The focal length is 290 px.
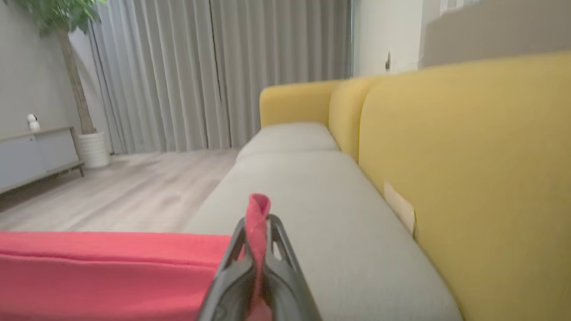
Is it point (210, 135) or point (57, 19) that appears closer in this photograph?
point (57, 19)

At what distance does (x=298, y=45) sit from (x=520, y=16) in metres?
2.780

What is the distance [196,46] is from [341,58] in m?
1.647

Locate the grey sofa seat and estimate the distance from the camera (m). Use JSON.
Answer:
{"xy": [326, 214], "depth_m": 0.695}

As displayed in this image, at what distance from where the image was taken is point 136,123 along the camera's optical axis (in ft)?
11.965

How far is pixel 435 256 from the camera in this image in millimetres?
579

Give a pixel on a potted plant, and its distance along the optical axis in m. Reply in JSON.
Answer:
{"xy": [61, 3], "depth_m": 2.555}

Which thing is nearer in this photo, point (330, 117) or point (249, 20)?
point (330, 117)

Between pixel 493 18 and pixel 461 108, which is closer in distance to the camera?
pixel 461 108

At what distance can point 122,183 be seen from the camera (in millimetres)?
2345

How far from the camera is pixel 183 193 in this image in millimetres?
2012

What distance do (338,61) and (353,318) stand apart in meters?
3.376

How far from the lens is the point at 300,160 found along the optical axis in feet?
4.070

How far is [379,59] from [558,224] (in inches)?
84.08

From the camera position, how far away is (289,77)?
3509 mm

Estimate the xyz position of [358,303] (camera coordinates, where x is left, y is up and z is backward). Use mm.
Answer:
(-111, -215, -422)

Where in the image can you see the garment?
[57,284]

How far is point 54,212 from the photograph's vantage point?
5.728 feet

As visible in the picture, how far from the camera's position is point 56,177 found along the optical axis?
2.673m

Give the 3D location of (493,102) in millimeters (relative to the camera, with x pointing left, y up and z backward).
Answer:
(-313, 86, -477)
